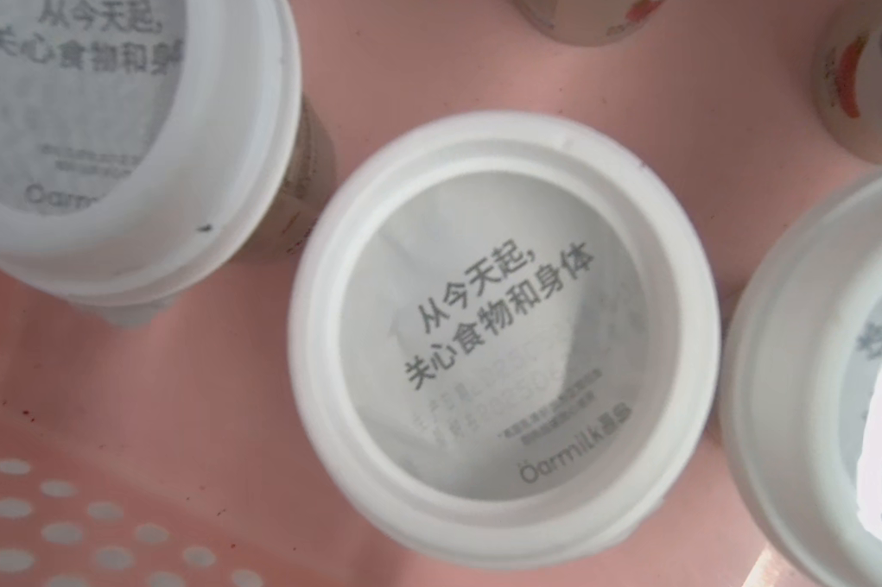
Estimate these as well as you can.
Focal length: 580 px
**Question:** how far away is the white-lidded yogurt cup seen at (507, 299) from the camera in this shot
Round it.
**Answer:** 0.10 m

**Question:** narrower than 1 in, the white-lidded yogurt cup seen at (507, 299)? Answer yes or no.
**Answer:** no

